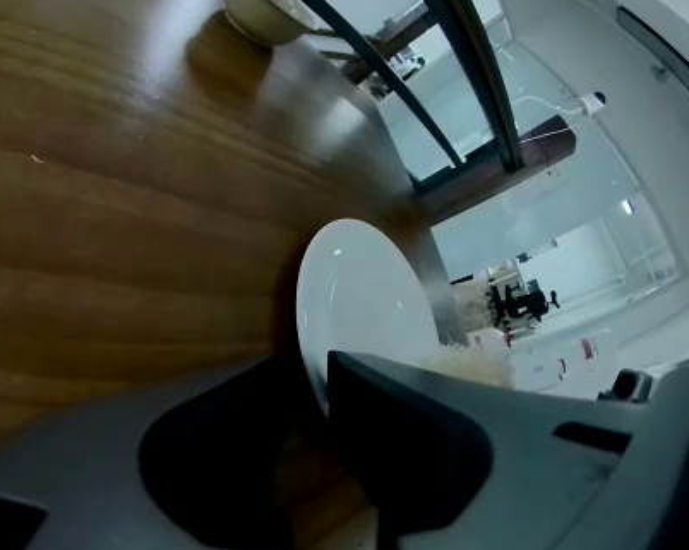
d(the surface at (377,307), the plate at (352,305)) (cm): 2.4
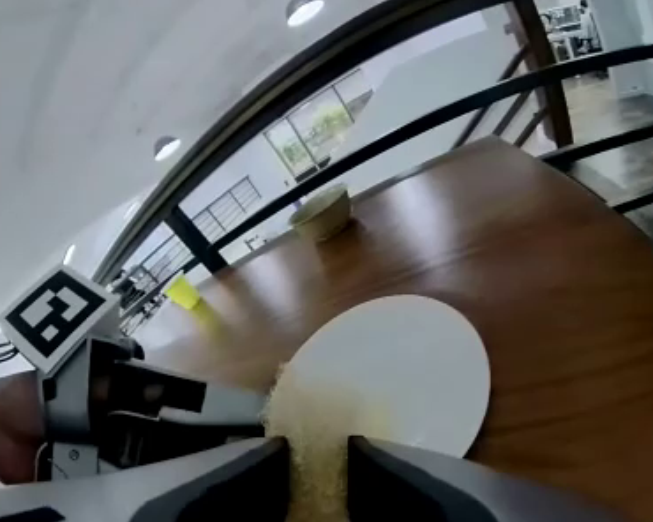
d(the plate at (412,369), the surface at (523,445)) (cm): 7.8
